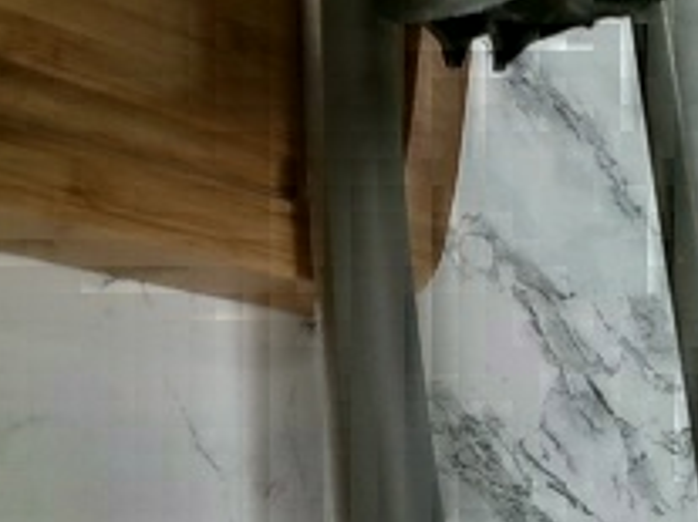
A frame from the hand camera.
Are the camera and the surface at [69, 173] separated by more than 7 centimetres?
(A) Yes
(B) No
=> (A) Yes
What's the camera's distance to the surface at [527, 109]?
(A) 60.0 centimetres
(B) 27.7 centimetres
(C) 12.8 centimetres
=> (B) 27.7 centimetres
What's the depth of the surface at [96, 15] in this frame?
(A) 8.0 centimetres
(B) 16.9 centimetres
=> (B) 16.9 centimetres
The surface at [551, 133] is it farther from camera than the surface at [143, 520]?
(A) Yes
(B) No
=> (A) Yes
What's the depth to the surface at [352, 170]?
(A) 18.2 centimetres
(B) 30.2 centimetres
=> (A) 18.2 centimetres
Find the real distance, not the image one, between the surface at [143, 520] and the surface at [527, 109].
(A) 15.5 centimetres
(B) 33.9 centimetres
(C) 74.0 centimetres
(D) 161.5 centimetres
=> (A) 15.5 centimetres
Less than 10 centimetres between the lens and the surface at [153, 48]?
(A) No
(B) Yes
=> (A) No
